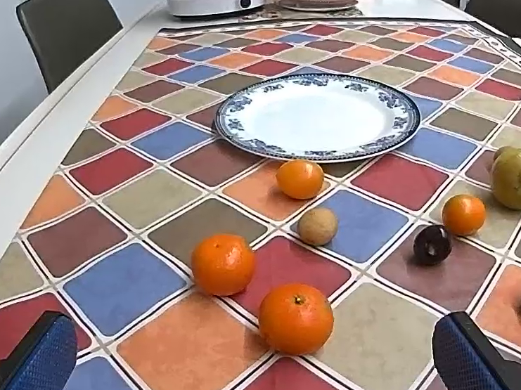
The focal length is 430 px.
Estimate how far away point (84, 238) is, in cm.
32.9
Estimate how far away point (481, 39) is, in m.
0.738
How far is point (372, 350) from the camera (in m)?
0.227
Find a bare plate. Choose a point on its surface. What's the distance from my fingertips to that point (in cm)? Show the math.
Where the fingertips would meet: at (254, 305), depth ≈ 13.1 cm
Bare plate: at (318, 117), depth ≈ 46.7 cm
Forward = object depth − fingertip depth = 46.7 − 13.1 = 33.6 cm
Right of the fingertips ≈ 7.0 cm
Down from the fingertips ≈ -11.7 cm
Straight-line distance = √(forward² + right² + down²) = √(33.6² + 7.0² + (-11.7)²) = 36.3 cm
